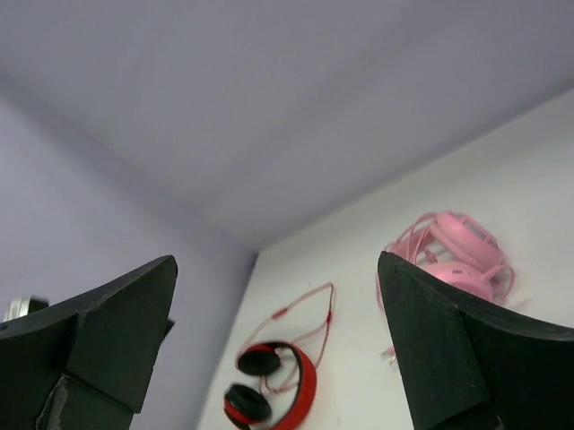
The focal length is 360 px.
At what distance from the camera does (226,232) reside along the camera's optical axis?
114.7 centimetres

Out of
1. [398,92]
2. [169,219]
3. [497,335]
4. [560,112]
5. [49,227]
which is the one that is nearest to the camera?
[497,335]

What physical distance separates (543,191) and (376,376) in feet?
1.22

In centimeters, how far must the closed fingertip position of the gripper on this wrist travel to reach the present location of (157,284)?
4.7

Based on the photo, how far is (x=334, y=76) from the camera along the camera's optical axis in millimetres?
695

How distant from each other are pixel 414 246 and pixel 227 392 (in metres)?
0.43

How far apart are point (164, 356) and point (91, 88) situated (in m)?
0.69

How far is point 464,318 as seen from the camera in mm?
82

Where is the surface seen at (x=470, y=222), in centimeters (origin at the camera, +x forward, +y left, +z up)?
(45.9, -23.7, -0.6)

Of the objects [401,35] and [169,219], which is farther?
[169,219]

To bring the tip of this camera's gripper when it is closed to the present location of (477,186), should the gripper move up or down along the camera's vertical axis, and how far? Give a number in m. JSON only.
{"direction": "up", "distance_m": 0.074}

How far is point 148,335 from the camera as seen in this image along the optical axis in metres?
0.12

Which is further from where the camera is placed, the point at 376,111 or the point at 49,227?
the point at 49,227

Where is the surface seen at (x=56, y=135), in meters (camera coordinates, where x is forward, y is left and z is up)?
(0.917, 0.608, 0.215)

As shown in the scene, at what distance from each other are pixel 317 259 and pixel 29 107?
831 mm

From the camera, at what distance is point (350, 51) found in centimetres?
65.2

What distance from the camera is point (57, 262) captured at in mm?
811

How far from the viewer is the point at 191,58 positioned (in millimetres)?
739

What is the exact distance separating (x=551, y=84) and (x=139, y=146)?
3.060 feet

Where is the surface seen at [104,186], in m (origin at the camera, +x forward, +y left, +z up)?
(0.950, 0.497, 0.083)

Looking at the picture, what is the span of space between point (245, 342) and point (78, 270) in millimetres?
434

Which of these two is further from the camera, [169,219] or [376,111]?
[169,219]

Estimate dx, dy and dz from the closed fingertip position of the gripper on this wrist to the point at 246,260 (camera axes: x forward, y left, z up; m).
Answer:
(1.019, 0.135, -0.121)

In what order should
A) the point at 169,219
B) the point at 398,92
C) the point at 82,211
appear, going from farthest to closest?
the point at 169,219
the point at 82,211
the point at 398,92

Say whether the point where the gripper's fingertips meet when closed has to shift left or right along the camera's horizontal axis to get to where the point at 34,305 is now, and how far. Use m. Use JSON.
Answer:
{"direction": "left", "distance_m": 0.299}

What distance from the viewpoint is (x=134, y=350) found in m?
0.11

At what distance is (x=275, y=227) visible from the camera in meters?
1.07
